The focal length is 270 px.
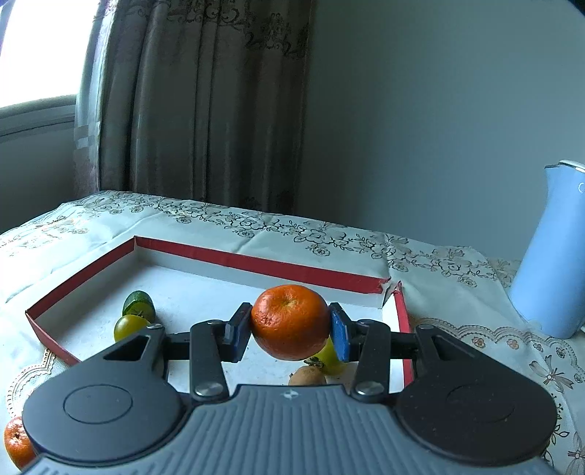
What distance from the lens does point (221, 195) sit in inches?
36.82

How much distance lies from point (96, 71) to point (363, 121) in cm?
96.0

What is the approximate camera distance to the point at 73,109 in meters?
0.566

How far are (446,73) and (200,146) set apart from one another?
0.934 meters

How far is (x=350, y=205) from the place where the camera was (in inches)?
44.22

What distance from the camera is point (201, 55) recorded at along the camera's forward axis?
2.206ft

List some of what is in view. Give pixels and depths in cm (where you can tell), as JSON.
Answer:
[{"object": "tray", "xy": [226, 255], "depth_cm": 29.9}, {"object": "light blue jug", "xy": [552, 255]}]

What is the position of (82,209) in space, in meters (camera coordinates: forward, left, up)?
(0.450, 0.435, 0.070)

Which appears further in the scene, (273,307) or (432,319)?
(432,319)

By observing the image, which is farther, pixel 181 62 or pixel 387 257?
pixel 181 62

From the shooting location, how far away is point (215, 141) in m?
0.840

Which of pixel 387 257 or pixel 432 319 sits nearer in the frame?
pixel 432 319

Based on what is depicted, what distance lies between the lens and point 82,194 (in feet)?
2.052

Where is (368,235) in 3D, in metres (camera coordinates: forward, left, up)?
(0.481, -0.142, 0.015)

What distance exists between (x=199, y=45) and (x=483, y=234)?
1.179 meters

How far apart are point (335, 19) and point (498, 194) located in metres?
0.994

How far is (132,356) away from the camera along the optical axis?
0.238 feet

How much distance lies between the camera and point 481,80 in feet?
2.274
